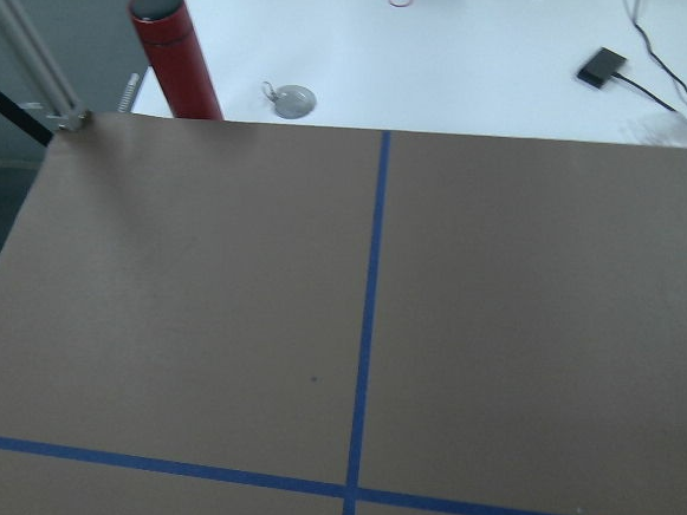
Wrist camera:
Say the depth of point (501, 217). Measure in millimeters. Just the number.
Answer: 581
Depth to point (244, 452), please. Measure in millimeters. Just the number.
Answer: 468
ok so point (650, 187) and point (309, 115), which one is further away from the camera in this shot
Answer: point (309, 115)
Depth to point (656, 359), please. Measure in millimeters. Just the number.
Answer: 497
dist point (619, 358) to point (244, 452), in millimeters? Just the number.
Answer: 344
Find the distance between point (518, 321) and the camera. Measure in millimeters. Just the number.
Answer: 520
Tell me how far into the scene point (619, 358) sits, measured from the camera. Measure in millimeters. Just the number.
Answer: 498
